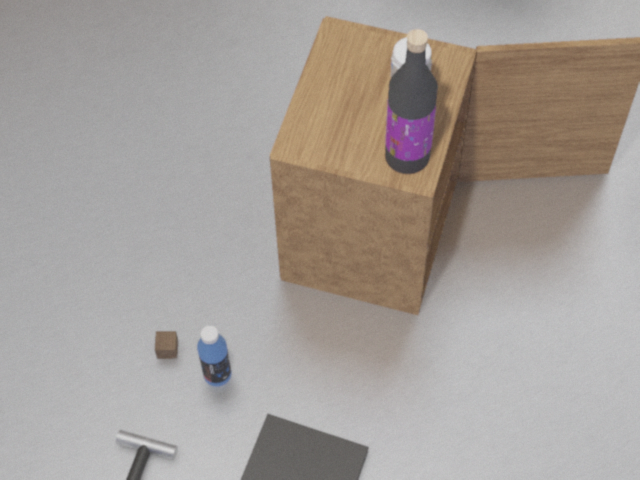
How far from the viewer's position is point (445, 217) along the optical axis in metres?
2.444

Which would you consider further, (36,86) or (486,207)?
(36,86)

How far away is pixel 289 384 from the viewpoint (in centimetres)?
227.2

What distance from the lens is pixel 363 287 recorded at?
2.312 meters

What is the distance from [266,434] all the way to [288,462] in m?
0.067

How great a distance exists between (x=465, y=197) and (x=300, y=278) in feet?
1.288

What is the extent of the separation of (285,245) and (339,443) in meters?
0.378

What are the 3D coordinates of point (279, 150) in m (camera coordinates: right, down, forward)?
(-0.068, -0.150, 2.037)

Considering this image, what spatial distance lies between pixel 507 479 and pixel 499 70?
73.5cm

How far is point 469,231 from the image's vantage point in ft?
8.002

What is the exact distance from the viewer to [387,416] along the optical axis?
2.237 meters

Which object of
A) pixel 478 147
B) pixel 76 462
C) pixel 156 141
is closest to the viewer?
pixel 76 462

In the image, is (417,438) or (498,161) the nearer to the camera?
(417,438)

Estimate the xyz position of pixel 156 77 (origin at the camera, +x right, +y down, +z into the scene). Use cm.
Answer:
(-35.7, -35.5, 265.2)

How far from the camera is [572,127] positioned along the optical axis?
235.4 cm

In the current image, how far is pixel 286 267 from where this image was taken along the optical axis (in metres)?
2.335

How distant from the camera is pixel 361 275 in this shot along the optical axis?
2.275 m
